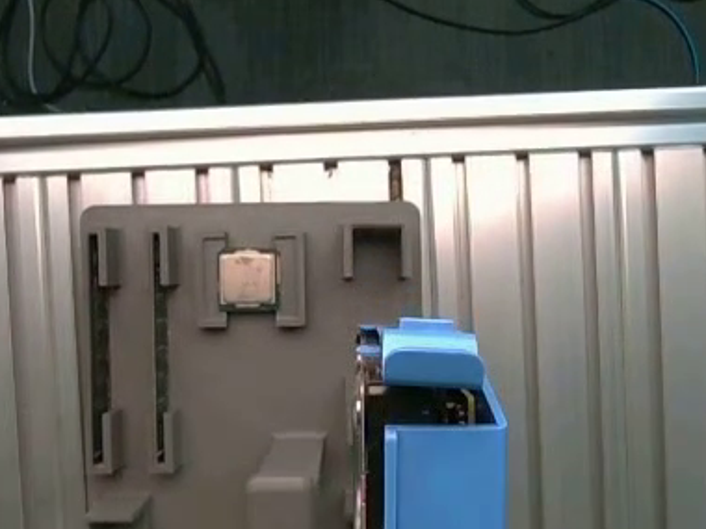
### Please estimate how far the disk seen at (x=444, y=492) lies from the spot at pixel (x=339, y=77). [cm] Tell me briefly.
It's about 126.6 centimetres.

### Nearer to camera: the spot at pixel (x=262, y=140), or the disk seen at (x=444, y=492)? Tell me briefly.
The disk seen at (x=444, y=492) is nearer.

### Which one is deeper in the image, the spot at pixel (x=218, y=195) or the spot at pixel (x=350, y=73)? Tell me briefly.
The spot at pixel (x=350, y=73) is further away.

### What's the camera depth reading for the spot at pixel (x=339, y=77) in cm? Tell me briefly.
Depth: 132.4 centimetres.

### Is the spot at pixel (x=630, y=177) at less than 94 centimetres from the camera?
Yes.

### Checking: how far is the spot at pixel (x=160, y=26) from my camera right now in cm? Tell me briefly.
Approximately 133.3 centimetres.

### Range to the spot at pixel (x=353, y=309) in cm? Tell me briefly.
The camera is 45.1 centimetres from the spot at pixel (x=353, y=309).

